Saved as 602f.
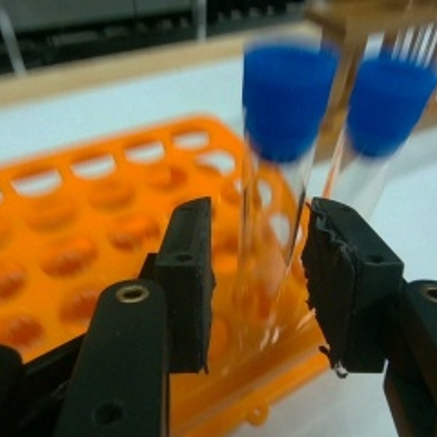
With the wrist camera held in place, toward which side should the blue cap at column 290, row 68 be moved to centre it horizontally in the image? Left.
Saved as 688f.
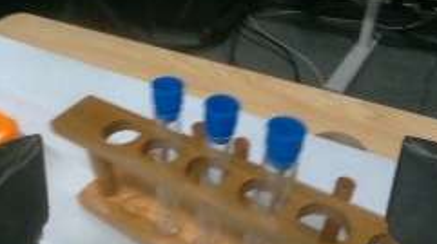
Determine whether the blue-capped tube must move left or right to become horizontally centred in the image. Left.
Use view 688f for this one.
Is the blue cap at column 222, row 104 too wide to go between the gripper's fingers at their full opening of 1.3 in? No.
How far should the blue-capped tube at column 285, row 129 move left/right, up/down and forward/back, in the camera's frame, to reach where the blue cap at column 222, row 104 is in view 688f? Left 0.9 in, up 0.5 in, forward 0.6 in.
